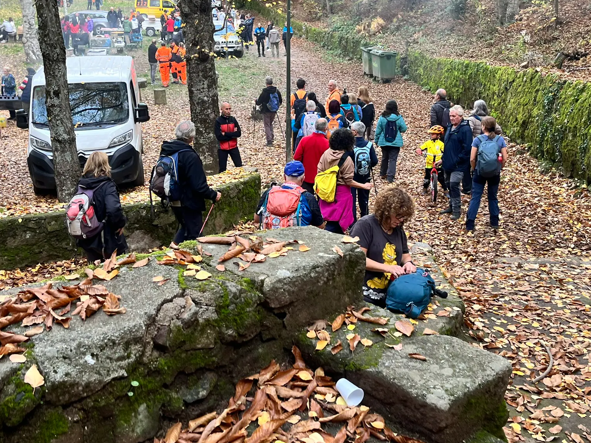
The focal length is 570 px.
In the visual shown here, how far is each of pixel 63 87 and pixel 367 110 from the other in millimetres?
7228

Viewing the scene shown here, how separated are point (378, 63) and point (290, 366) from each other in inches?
929

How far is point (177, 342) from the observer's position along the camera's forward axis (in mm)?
3546

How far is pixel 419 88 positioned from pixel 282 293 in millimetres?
21989

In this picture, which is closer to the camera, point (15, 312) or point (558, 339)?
point (15, 312)

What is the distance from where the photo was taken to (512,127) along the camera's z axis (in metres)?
15.8

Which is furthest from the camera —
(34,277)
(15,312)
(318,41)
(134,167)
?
(318,41)

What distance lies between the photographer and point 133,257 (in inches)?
168

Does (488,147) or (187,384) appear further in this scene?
(488,147)

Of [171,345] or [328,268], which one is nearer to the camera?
[171,345]

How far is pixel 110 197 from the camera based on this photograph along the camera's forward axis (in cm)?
620

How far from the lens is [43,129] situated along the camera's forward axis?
39.5 ft

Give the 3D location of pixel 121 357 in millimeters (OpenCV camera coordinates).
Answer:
(-980, 769, 3304)

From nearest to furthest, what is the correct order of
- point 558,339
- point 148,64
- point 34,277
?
1. point 558,339
2. point 34,277
3. point 148,64

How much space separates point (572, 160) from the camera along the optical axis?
1208 centimetres

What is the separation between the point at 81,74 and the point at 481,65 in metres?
12.5

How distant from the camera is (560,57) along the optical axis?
1548cm

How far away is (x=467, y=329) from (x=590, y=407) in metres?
1.33

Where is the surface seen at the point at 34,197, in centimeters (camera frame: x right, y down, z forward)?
(-564, -53, 1254)

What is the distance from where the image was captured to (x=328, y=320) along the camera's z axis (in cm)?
427

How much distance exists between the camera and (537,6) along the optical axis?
73.8ft

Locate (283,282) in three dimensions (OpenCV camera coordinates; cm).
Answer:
(-8, 42, 400)

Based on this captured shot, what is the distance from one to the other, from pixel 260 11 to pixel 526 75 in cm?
3295
